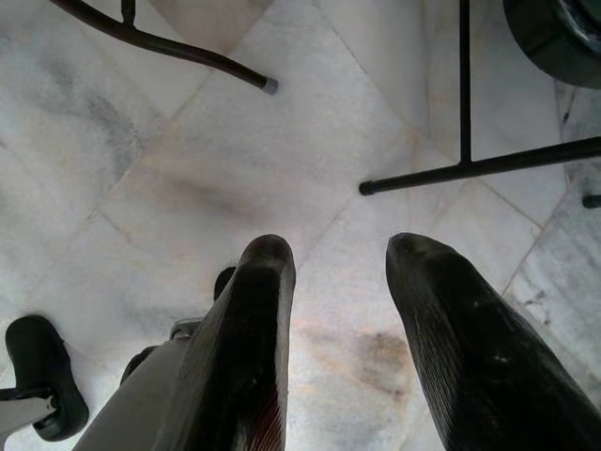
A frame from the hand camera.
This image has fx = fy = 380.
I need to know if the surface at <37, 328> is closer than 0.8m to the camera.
yes
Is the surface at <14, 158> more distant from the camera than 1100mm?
no
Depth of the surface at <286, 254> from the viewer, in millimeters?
Somewhere near 88mm.
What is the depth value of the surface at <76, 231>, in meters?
Roughly 0.616m.
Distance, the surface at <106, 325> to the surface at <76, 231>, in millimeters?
Somewhere around 161mm.
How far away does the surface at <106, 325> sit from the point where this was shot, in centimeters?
The camera is 60.7cm from the surface at <106, 325>.
